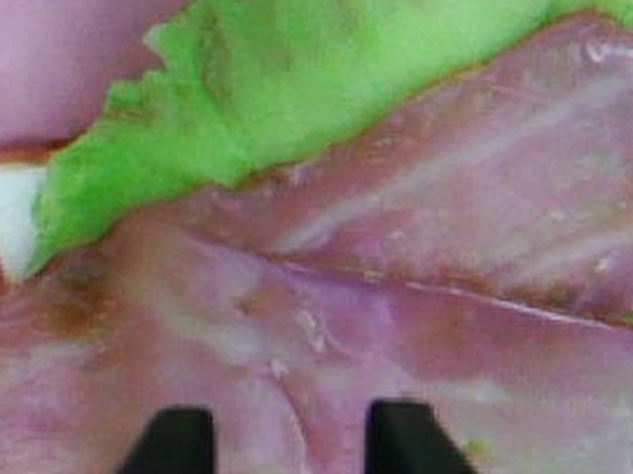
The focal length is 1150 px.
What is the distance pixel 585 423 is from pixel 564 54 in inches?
2.28

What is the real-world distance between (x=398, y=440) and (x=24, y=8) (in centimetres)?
10.9

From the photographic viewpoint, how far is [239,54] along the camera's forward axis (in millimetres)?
176

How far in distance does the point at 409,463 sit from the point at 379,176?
80 mm

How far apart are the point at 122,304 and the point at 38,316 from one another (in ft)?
0.041

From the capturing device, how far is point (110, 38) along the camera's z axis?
0.622 ft

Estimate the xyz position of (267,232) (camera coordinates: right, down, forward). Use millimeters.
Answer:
(-8, -1, 176)

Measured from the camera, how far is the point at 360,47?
179 millimetres

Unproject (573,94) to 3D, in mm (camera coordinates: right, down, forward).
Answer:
(41, -23, 183)

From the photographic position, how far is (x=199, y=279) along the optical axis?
172 mm

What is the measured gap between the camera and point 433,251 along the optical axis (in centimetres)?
18.1

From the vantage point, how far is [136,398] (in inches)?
6.76

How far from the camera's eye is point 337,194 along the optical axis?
0.178 m

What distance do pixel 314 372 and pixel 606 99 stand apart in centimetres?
6.3

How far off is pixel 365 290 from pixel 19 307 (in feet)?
0.171

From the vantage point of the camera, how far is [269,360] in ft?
0.574

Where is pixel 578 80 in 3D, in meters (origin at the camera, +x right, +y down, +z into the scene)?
(0.041, -0.025, 0.183)

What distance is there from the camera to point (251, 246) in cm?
17.5
